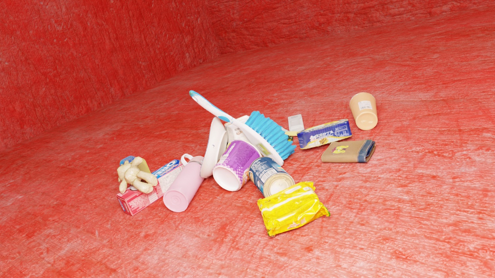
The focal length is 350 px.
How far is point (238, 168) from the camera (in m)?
0.86
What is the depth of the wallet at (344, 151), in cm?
88.5
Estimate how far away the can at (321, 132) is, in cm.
97.7
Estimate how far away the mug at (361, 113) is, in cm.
103.8
